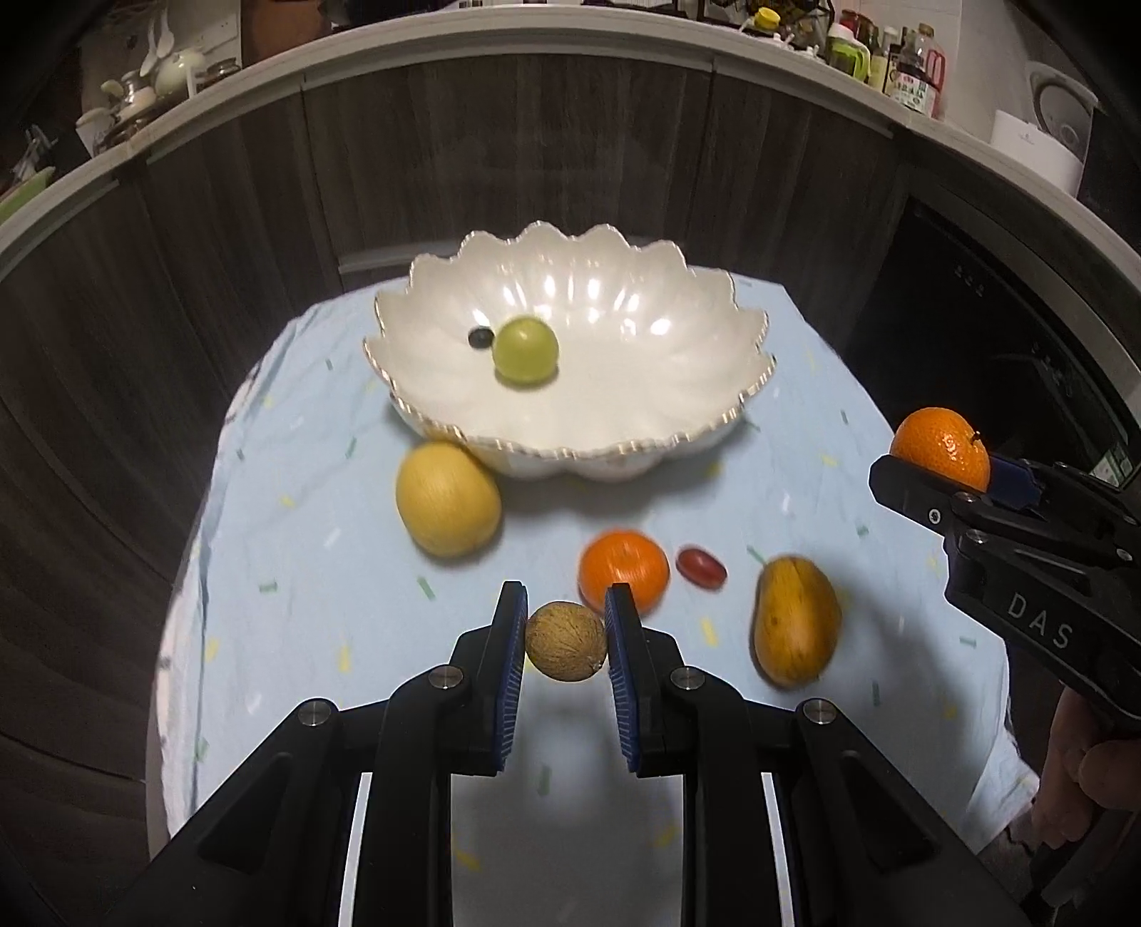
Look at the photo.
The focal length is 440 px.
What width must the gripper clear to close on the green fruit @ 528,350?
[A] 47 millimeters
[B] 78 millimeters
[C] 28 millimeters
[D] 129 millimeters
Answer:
[A]
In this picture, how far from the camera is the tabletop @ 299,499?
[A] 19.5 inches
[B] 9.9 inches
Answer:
[B]
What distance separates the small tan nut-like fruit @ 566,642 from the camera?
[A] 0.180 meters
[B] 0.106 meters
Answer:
[B]
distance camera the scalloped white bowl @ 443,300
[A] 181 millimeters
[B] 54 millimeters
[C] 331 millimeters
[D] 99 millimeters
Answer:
[C]
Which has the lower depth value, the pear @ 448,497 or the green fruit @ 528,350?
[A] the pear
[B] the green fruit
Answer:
[A]
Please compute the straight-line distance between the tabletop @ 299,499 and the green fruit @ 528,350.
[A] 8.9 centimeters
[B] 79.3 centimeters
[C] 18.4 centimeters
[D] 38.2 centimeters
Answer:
[C]
